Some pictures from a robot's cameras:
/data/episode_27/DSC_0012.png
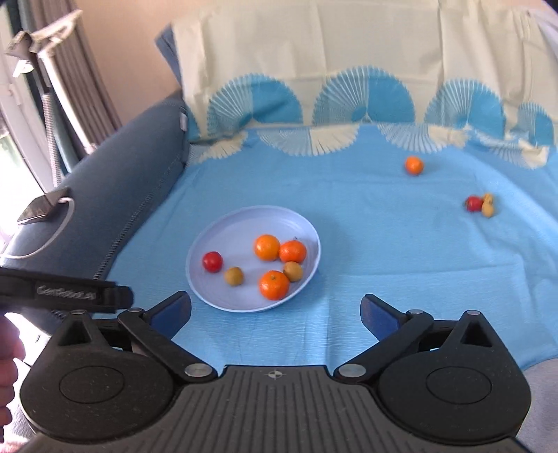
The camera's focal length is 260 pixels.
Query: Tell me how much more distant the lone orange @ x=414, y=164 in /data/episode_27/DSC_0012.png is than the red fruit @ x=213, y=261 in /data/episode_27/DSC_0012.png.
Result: 2.9 in
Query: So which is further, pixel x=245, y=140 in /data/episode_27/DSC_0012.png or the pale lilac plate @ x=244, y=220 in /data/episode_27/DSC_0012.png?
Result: pixel x=245, y=140 in /data/episode_27/DSC_0012.png
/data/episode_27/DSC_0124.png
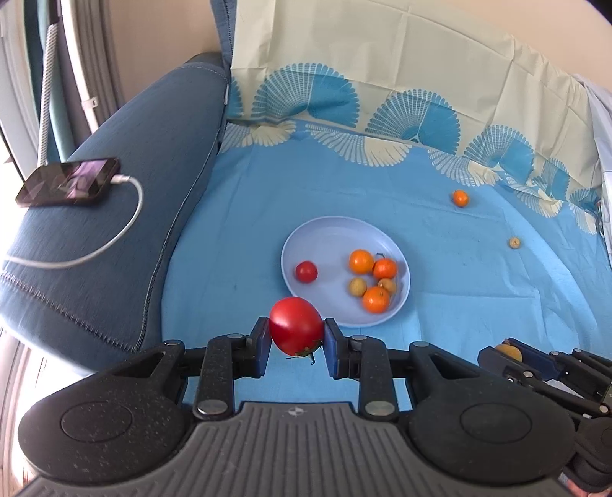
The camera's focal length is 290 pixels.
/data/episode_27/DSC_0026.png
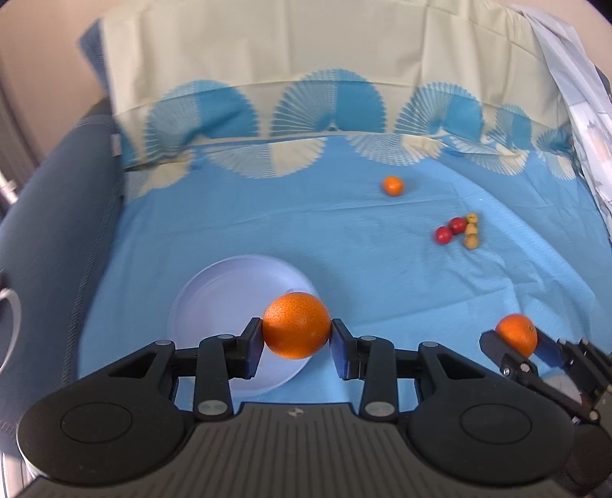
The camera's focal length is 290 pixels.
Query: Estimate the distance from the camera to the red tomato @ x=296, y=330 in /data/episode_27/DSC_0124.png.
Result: 5.1 in
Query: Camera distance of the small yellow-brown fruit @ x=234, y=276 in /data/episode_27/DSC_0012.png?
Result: 13.7 in
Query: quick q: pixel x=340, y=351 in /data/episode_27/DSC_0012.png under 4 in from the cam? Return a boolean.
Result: false
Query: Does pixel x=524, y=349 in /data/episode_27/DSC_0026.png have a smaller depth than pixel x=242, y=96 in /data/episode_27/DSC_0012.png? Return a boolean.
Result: true
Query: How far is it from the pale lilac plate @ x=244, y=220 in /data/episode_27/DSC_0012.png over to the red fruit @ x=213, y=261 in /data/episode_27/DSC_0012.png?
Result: 3.9 in
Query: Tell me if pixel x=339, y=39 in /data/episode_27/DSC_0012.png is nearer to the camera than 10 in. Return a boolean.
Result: false
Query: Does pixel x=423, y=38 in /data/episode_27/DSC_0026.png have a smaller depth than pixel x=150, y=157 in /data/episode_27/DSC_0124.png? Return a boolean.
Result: false
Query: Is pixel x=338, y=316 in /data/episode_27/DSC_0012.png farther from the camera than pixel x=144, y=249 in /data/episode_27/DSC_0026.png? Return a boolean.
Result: false
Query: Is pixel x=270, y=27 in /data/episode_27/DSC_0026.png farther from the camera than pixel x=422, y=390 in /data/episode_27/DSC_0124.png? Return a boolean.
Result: true
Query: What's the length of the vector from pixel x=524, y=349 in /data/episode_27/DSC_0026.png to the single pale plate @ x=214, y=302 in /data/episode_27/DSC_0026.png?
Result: 14.1 in
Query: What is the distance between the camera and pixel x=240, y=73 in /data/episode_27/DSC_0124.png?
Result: 21.5 in
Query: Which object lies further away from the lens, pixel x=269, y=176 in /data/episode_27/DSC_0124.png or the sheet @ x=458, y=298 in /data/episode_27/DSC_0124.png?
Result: pixel x=269, y=176 in /data/episode_27/DSC_0124.png
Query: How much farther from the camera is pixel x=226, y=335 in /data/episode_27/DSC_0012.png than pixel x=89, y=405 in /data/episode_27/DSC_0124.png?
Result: 10.1 in
